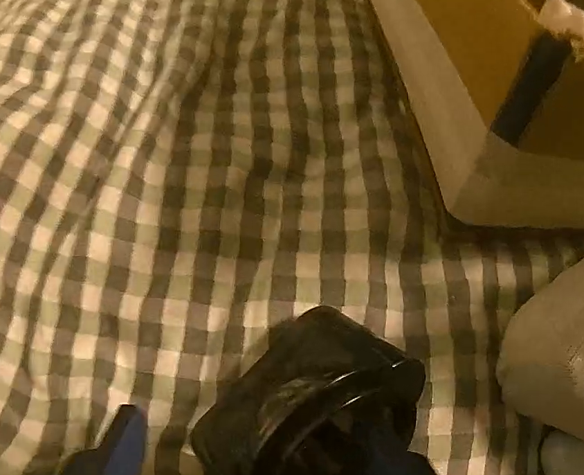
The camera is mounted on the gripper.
[INFO] depth of the checked bed @ [97, 122] (centimeters): 16.8
[INFO] distance to the point at [259, 18] minus distance to the point at [149, 248] (centimeters): 6.7
[INFO] measured distance the point at [259, 18] to the checked bed @ [97, 122] (centimeters): 11.8
[INFO] closest between the point at [416, 350] and the point at [528, 15]: point at [528, 15]
[INFO] the point at [417, 244] depth value (centimeters): 16.5
[INFO] the point at [248, 247] depth (from camera) (centimeters): 16.5
[INFO] the point at [144, 181] observed depth (centimeters): 16.9
